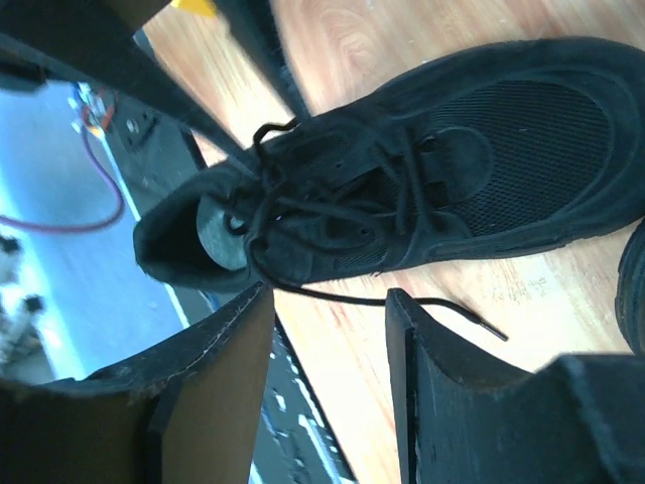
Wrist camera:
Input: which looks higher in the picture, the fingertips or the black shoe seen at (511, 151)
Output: the black shoe seen at (511, 151)
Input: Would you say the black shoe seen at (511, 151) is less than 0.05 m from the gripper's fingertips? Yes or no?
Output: no
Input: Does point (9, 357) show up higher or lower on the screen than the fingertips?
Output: lower
